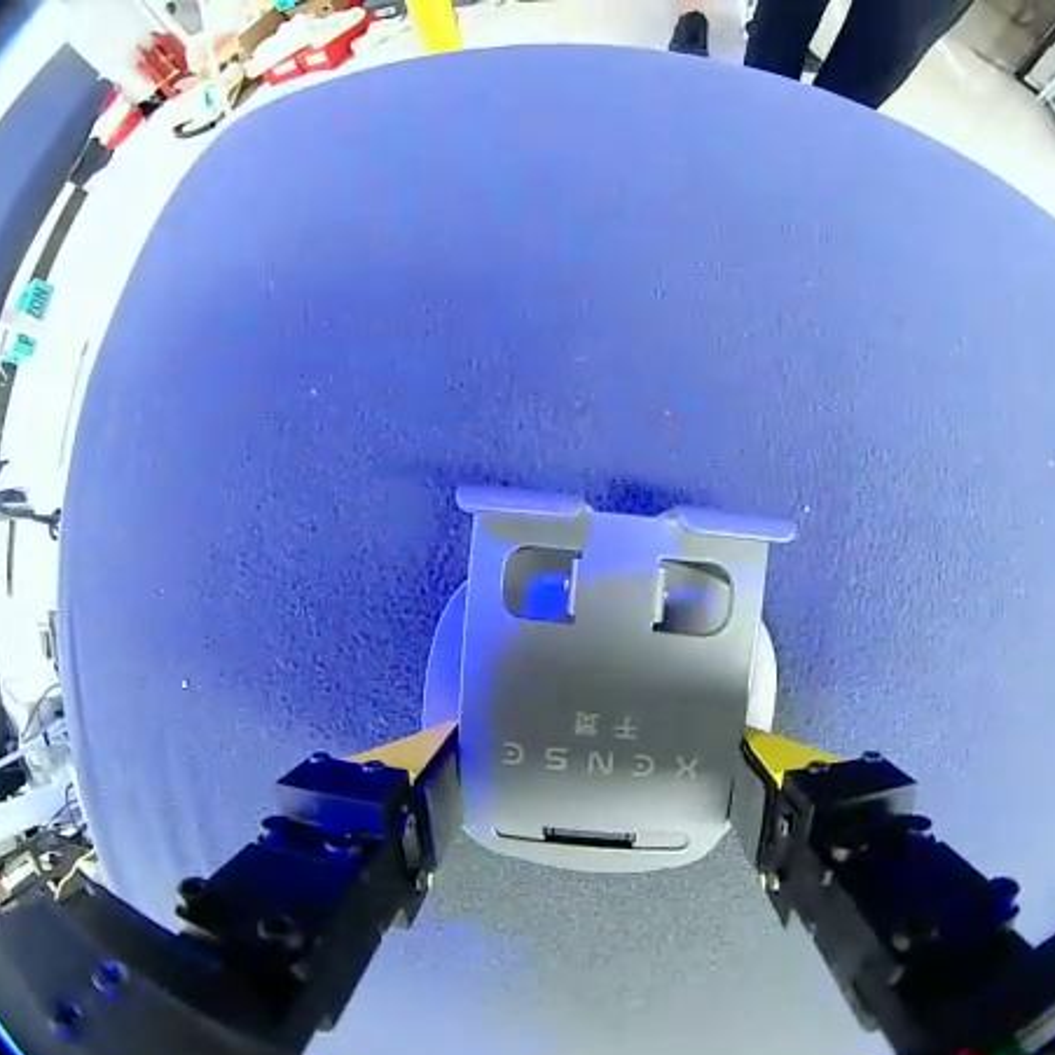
the stand at (600, 679) how wide
around 5.6 centimetres
Find the distance between the stand at (600, 679) and the camera.
around 9.1 centimetres
